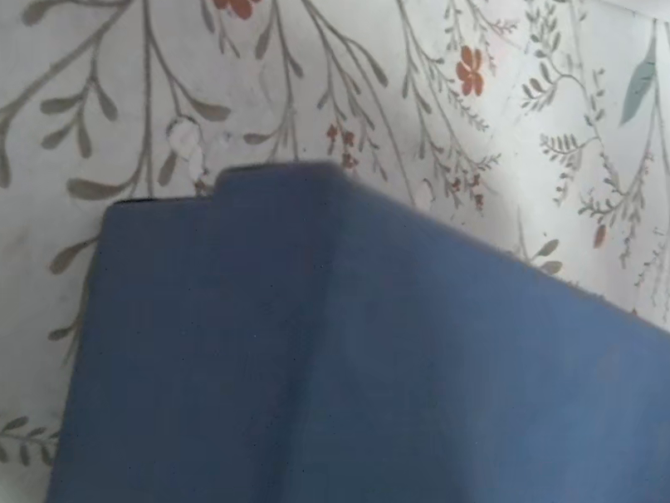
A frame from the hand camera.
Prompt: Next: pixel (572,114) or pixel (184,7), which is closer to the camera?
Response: pixel (184,7)

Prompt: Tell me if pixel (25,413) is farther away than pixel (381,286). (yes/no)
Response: yes

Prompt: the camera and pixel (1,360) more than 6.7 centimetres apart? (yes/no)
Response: yes

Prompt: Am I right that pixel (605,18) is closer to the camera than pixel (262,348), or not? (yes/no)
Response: no

